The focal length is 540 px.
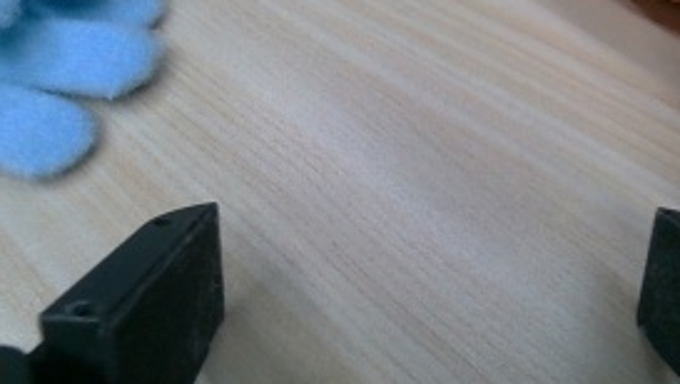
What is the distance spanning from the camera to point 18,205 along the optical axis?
0.394 feet

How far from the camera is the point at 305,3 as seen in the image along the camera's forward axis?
0.474 ft

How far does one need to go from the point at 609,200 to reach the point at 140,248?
0.092 meters

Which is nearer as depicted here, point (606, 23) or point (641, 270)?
point (641, 270)

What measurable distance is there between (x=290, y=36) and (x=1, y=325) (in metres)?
0.089

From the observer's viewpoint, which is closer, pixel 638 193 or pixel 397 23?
pixel 638 193

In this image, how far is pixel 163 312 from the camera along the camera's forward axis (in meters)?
0.071

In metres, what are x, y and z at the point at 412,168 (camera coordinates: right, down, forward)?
(0.016, -0.005, 0.119)

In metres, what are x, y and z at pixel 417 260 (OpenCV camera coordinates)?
(0.016, 0.014, 0.108)

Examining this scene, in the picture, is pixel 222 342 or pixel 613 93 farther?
pixel 613 93

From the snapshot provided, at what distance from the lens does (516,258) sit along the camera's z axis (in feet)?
0.352

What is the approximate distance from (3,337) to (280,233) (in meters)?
0.055

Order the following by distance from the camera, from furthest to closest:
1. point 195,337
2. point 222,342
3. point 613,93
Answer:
point 613,93
point 222,342
point 195,337

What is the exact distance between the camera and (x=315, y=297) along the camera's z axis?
0.348 feet

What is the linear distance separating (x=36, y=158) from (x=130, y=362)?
2.97 inches

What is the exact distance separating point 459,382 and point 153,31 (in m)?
0.113

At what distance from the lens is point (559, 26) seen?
13.6 cm

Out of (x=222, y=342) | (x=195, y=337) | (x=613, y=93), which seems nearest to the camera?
(x=195, y=337)

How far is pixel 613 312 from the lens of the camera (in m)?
0.101

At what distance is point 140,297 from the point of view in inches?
2.57

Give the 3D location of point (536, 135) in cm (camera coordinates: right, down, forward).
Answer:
(4.5, -1.3, 12.1)

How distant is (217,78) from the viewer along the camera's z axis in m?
0.134

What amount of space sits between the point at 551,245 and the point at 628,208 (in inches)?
0.78
